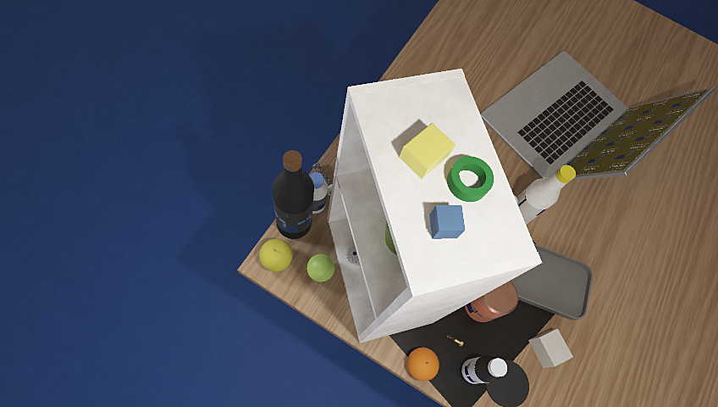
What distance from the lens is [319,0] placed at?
2429 mm

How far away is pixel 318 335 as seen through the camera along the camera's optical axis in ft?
5.951

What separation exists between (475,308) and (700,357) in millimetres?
525

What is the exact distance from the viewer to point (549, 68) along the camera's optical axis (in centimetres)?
126.6

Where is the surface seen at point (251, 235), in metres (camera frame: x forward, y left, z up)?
(1.929, 0.433, -0.128)

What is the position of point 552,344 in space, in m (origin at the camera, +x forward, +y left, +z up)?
(0.950, -0.385, -0.281)

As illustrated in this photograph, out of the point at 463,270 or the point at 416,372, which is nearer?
the point at 463,270

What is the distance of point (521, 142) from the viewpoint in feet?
3.833

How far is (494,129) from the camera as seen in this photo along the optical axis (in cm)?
117.6

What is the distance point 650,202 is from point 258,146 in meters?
1.492

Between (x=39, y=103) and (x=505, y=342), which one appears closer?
(x=505, y=342)

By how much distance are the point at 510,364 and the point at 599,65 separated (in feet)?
2.805

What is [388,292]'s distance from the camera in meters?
0.749

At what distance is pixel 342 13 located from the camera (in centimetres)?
241.5

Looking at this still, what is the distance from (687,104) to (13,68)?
2.491m

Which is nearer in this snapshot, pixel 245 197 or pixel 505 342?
pixel 505 342

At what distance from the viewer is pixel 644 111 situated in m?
1.157
